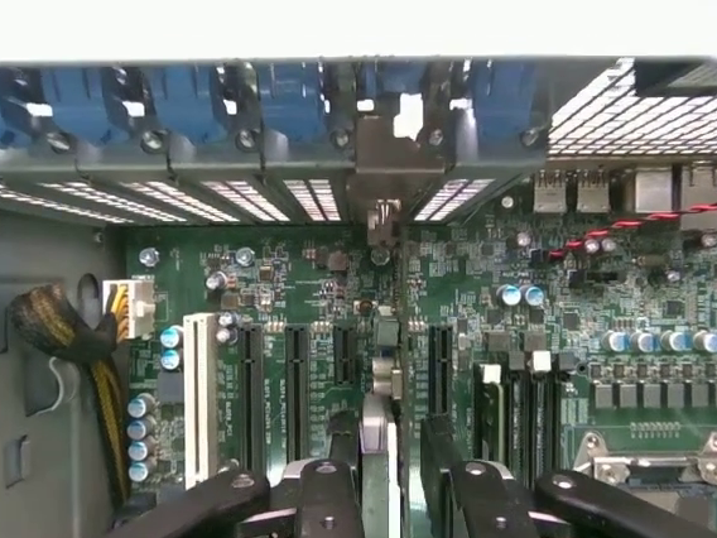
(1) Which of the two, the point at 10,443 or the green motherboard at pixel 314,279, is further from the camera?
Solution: Farther: the green motherboard at pixel 314,279
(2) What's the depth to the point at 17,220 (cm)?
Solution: 15.8 cm from the camera.
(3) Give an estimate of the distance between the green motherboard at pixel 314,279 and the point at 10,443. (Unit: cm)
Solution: About 12.1 cm apart.
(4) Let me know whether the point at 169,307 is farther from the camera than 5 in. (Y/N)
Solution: Y.
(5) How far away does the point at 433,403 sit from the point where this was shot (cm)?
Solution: Looks like 21.1 cm.
